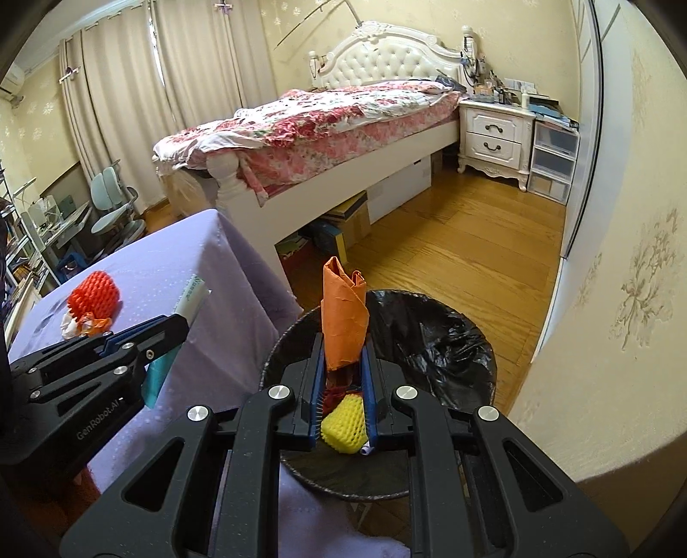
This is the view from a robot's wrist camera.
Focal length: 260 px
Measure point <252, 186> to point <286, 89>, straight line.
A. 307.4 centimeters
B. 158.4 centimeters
A
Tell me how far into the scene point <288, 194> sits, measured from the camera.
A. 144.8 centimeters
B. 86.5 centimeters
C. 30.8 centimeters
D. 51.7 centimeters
B
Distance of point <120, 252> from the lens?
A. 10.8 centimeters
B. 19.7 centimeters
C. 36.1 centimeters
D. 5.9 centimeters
C
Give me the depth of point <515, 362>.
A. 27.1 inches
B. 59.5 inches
A
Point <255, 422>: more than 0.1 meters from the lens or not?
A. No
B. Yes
A
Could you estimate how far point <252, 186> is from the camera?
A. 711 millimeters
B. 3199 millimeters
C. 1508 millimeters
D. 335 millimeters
A
